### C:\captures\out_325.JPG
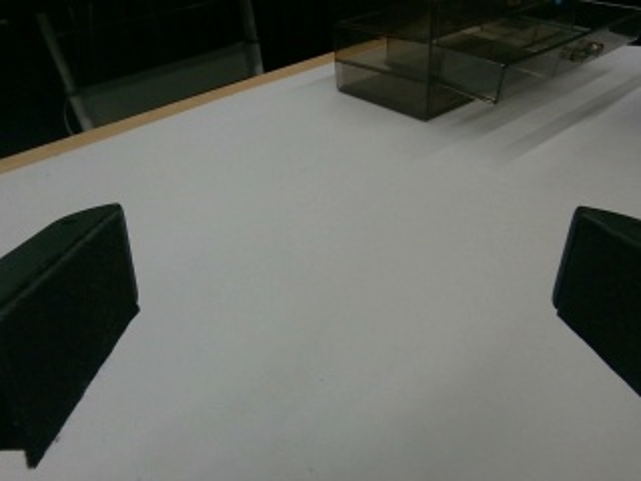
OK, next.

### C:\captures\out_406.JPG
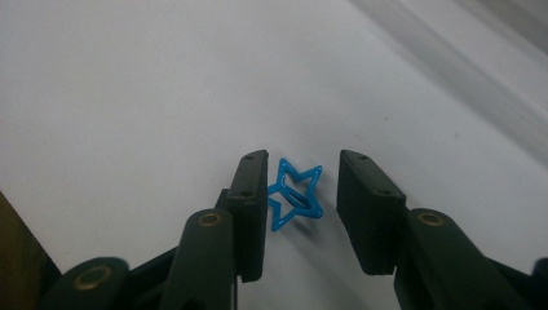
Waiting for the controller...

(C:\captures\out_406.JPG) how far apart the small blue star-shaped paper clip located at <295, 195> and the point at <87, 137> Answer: roughly 4.0 inches
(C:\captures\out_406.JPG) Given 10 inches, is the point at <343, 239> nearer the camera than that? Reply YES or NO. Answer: YES
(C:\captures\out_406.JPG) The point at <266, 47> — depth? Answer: Estimated at 5.3 inches.
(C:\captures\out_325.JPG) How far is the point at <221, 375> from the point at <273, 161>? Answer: It's about 8.6 inches.
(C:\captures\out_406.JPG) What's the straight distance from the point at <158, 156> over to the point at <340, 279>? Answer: It's about 3.7 inches.
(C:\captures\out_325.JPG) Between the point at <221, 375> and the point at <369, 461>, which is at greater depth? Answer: The point at <221, 375>.
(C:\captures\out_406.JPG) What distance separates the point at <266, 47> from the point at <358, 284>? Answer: The distance is about 4.4 inches.
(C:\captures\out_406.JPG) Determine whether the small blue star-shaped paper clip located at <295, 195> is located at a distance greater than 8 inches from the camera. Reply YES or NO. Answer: NO
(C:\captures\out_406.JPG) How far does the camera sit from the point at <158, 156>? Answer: Roughly 5.0 inches.
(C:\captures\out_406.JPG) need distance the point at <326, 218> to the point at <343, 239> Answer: Looks like 0.4 inches.
